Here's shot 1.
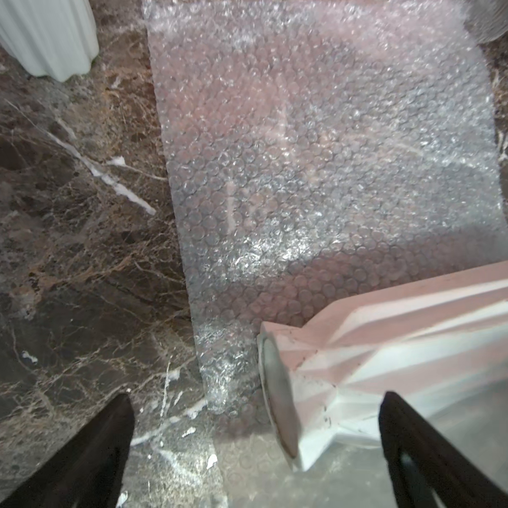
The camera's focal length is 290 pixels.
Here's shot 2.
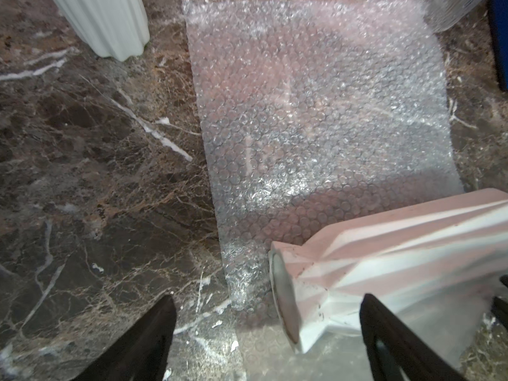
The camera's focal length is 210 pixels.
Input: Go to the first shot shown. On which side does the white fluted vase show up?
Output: left
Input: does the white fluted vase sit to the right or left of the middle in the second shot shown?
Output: left
